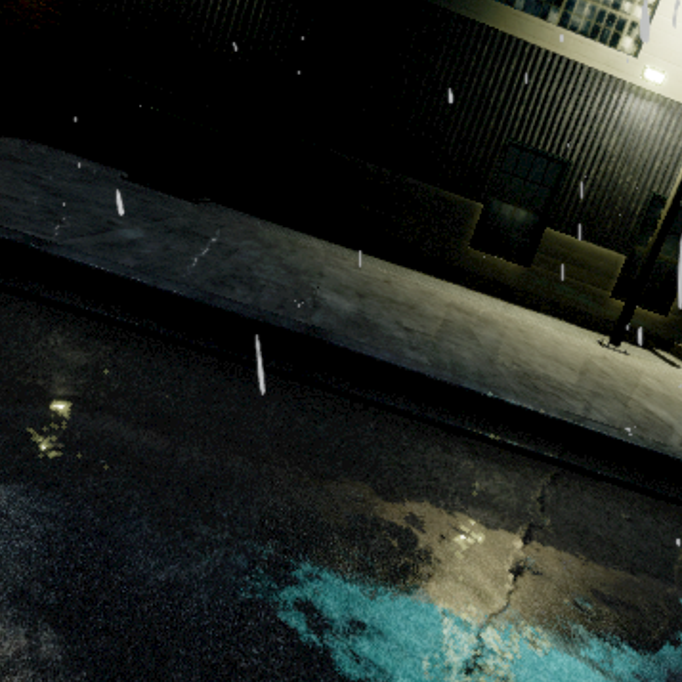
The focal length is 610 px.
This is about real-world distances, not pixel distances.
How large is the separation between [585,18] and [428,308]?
8.33 meters

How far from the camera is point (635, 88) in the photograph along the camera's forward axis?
39.6 feet

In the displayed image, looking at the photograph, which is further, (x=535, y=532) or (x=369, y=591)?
(x=535, y=532)

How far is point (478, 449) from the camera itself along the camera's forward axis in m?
4.80

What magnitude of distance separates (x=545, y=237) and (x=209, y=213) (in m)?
7.33

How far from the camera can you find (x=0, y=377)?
145 inches

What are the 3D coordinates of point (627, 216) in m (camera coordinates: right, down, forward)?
(6.46, -2.81, 12.80)

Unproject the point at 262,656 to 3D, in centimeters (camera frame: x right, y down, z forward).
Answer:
(-26, 111, 234)

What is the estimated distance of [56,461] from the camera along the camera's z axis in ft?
10.2

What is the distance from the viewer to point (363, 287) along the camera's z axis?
8.22 metres

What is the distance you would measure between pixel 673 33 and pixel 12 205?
41.5 feet

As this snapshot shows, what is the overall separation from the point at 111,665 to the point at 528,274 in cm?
1249

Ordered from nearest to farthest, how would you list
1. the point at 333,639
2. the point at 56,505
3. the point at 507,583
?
the point at 333,639, the point at 56,505, the point at 507,583

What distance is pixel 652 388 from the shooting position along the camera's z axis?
832 cm

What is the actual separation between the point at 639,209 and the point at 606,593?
11.6 m

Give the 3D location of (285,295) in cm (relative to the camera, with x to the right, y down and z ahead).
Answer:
(-52, -50, 640)

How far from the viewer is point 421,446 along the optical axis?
178 inches

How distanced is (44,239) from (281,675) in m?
4.41

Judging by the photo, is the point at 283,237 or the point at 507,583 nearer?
the point at 507,583

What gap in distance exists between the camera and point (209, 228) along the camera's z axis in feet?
28.4

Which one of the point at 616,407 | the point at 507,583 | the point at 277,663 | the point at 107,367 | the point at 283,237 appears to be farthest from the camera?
the point at 283,237

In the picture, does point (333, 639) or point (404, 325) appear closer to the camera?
point (333, 639)

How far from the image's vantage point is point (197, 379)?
4442mm
